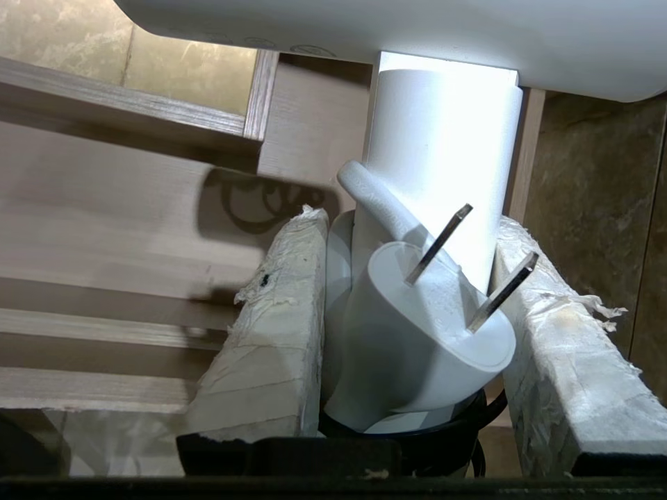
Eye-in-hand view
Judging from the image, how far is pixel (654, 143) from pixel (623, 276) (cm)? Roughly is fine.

14

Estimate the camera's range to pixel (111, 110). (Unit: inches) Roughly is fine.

14

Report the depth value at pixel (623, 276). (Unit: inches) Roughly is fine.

17

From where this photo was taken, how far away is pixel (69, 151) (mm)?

457

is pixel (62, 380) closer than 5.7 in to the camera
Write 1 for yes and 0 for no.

0

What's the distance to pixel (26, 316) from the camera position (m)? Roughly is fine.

0.36

